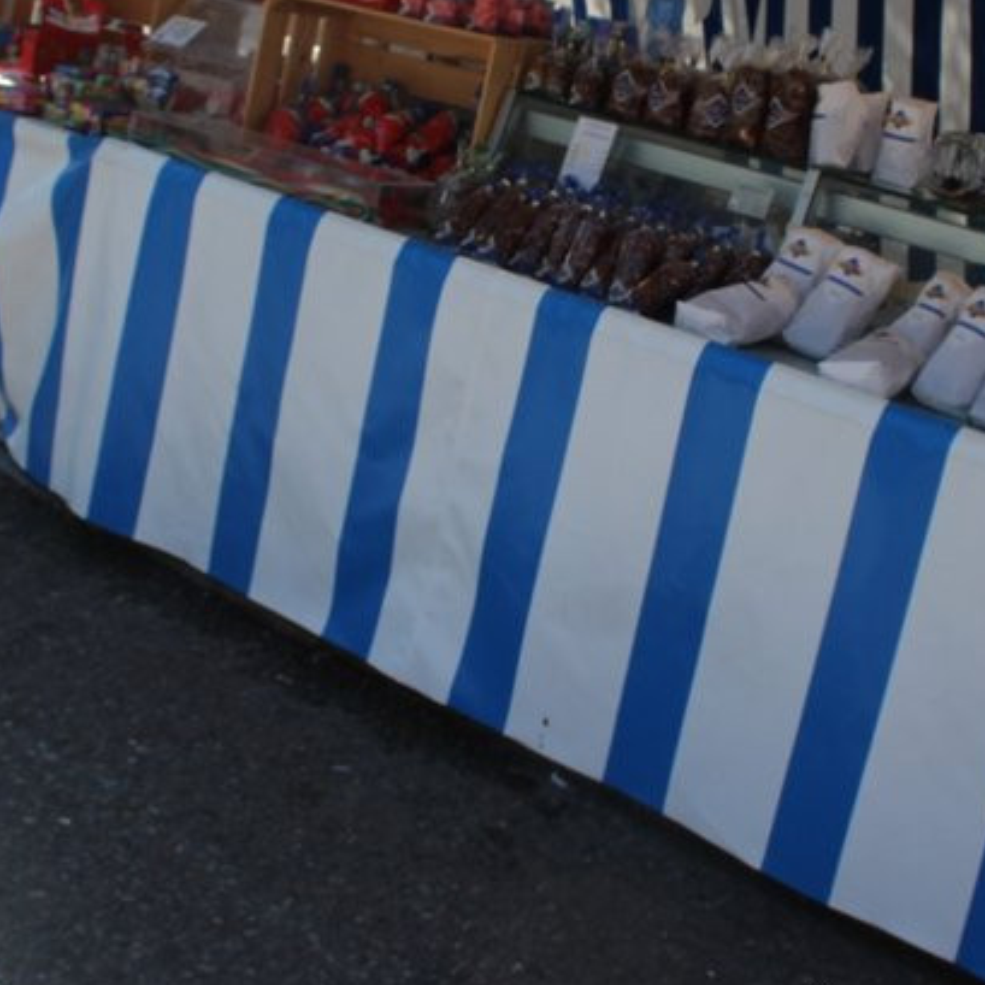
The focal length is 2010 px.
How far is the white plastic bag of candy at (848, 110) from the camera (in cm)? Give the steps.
Edge pixels: (841, 32), (825, 170)
Actual span ≈ 31.7 cm
Span in the image = √((841 - 825)² + (170 - 32)²) = 139 px
Distance from the camera = focal length · actual span / span in the image = 2010 · 31.7 / 139 = 458.4 cm
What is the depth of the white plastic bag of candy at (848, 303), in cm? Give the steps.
Edge pixels: (876, 254), (806, 358)
Actual span ≈ 26.4 cm
Span in the image = √((876 - 806)² + (358 - 254)²) = 125 px
Distance from the camera = focal length · actual span / span in the image = 2010 · 26.4 / 125 = 424.5 cm
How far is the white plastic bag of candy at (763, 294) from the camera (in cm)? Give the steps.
Edge pixels: (700, 337), (842, 241)
Actual span ≈ 35.8 cm
Span in the image = √((842 - 700)² + (337 - 241)²) = 171 px
Distance from the camera = focal length · actual span / span in the image = 2010 · 35.8 / 171 = 420.8 cm
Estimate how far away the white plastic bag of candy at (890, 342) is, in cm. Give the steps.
Edge pixels: (841, 384), (969, 287)
Actual span ≈ 32.7 cm
Span in the image = √((969 - 841)² + (384 - 287)²) = 161 px
Distance from the camera = focal length · actual span / span in the image = 2010 · 32.7 / 161 = 408.2 cm
